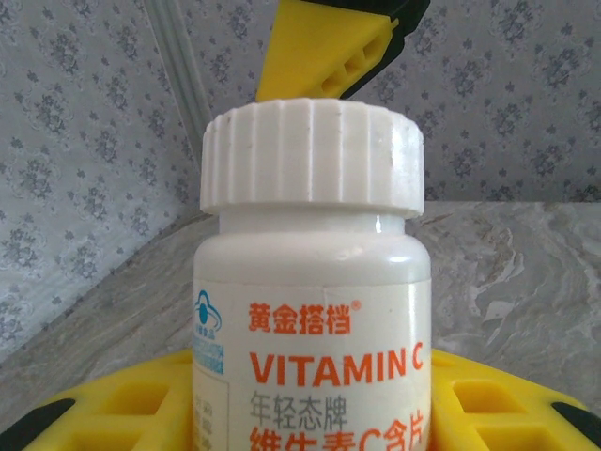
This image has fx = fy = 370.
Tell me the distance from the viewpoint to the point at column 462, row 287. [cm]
39.5 cm

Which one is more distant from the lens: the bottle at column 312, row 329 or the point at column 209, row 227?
the point at column 209, row 227

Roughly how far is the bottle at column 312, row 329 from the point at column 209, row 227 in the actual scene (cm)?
59.7 cm

